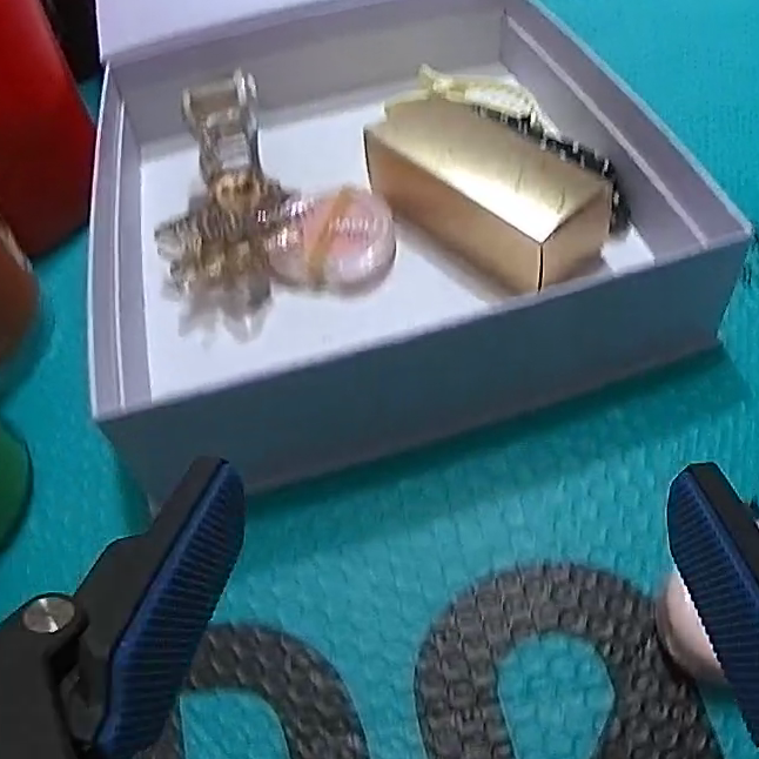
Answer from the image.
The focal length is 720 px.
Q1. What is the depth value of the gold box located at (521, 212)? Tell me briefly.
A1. The gold box located at (521, 212) sits 26.6 cm from the camera.

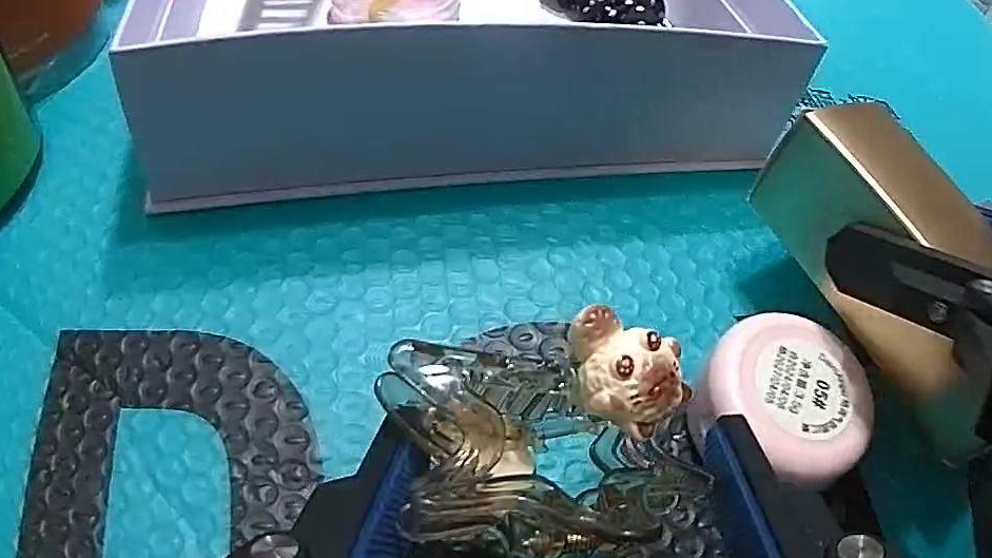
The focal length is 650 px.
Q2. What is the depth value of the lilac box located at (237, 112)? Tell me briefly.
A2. The lilac box located at (237, 112) sits 15.6 cm from the camera.

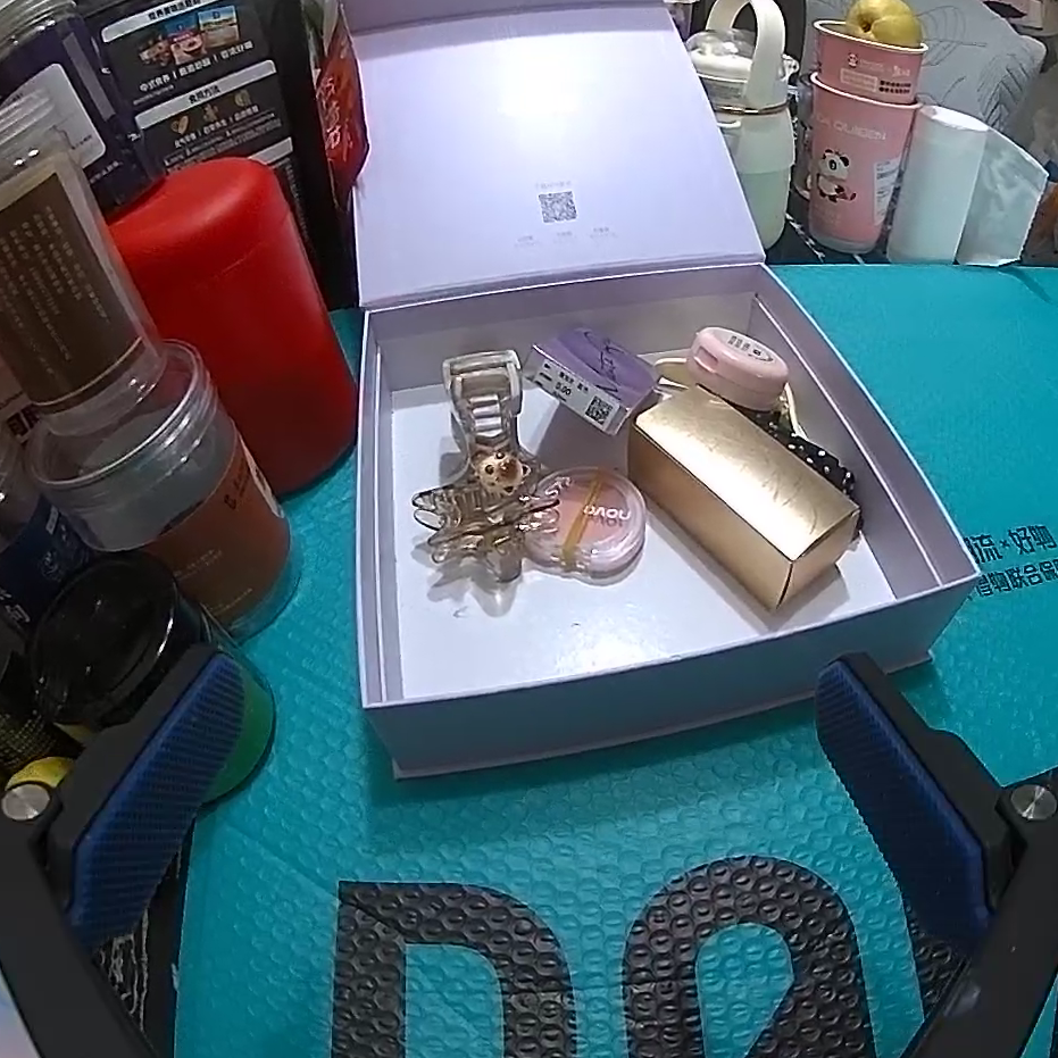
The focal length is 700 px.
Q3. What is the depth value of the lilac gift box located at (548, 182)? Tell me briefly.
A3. The lilac gift box located at (548, 182) sits 37.0 cm from the camera.

